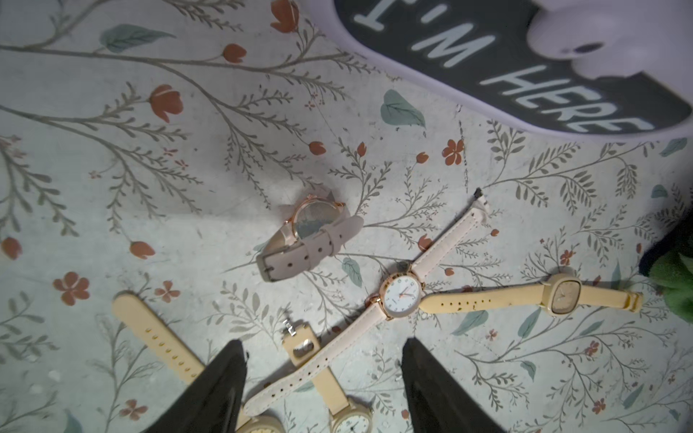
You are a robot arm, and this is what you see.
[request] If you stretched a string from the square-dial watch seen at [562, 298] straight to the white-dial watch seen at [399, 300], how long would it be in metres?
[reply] ~0.144 m.
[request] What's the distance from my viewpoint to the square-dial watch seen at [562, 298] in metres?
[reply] ~0.195 m.
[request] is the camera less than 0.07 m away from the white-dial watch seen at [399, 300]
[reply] No.
